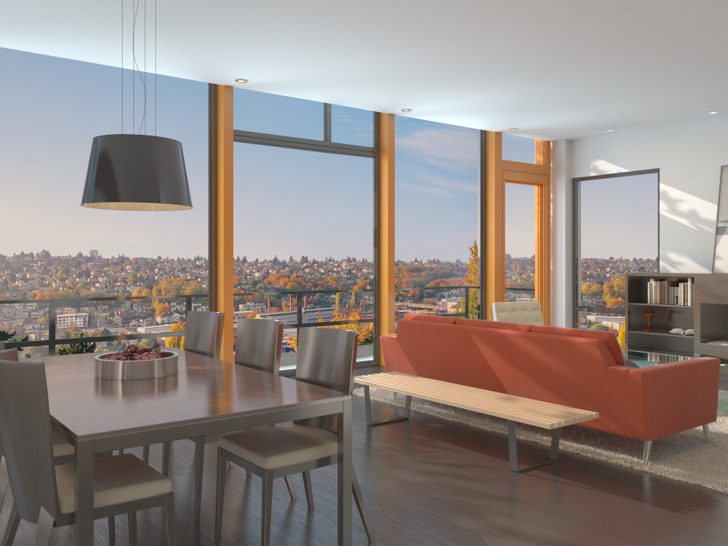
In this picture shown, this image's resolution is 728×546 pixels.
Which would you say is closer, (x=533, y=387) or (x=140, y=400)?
(x=140, y=400)

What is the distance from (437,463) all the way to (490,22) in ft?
10.8

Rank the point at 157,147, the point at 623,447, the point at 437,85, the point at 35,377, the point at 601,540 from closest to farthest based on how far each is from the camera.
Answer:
the point at 35,377, the point at 601,540, the point at 157,147, the point at 623,447, the point at 437,85

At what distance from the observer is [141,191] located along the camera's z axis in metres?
3.31

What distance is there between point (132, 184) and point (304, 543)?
1910 millimetres

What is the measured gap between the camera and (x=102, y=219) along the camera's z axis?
6.43 meters

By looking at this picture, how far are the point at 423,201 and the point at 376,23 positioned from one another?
3.97 m

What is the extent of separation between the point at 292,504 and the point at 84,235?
3.86 meters

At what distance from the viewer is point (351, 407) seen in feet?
9.91

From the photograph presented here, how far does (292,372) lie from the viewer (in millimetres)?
7709

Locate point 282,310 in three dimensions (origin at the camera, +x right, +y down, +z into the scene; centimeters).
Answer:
(-93, 43, 765)

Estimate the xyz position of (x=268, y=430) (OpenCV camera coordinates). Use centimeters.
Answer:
(-47, 77, 331)

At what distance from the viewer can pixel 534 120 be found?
8694mm

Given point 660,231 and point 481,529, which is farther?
point 660,231

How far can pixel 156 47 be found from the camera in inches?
225

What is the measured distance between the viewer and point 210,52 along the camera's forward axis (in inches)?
231

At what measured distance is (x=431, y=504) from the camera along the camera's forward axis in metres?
3.64

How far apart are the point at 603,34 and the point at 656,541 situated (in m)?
3.93

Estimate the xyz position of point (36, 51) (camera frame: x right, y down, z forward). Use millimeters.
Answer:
(-2855, -1937, 5811)

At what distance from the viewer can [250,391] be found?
3110 millimetres

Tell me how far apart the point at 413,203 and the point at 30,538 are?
6449mm

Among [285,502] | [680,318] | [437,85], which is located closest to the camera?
[285,502]

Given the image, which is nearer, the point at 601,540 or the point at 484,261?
the point at 601,540
